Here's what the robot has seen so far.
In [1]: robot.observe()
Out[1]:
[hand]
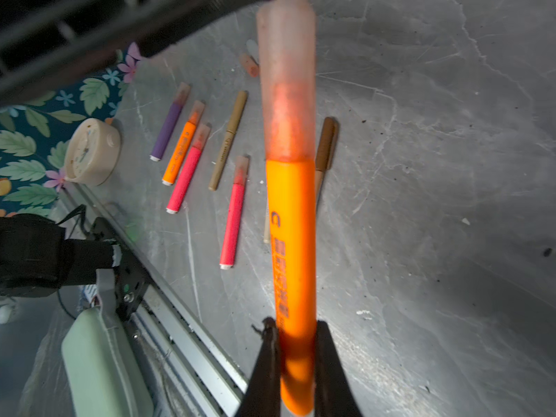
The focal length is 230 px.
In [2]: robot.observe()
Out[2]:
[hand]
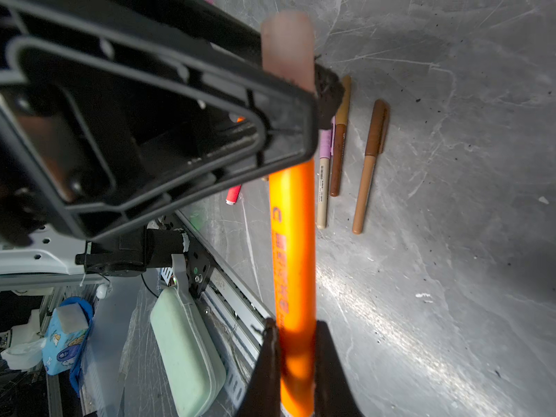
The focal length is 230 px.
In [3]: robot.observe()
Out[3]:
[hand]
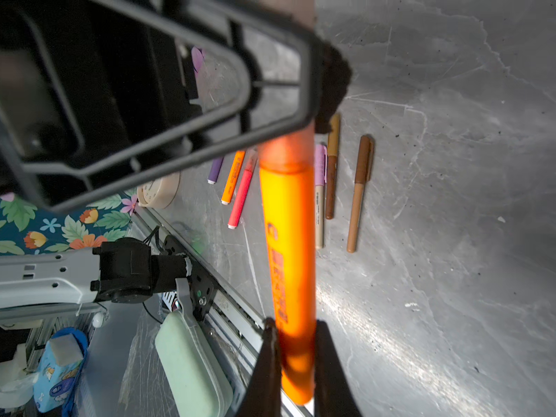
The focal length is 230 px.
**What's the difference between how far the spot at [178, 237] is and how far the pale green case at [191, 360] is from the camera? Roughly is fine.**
Depth difference is 168mm.

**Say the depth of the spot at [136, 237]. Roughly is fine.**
646mm or so.

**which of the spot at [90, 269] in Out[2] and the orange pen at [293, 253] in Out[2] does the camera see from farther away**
The spot at [90, 269] in Out[2], by depth.

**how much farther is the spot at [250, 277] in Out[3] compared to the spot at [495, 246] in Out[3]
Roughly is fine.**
That's about 180mm.

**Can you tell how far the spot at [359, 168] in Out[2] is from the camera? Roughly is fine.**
The depth is 259mm.

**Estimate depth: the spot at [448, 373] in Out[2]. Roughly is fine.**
I'd estimate 187mm.

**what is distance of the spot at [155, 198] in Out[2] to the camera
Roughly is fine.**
I'd estimate 76mm.

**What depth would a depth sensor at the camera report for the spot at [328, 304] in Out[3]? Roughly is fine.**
292mm.

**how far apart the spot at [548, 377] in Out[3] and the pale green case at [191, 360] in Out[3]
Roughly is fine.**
Approximately 397mm.

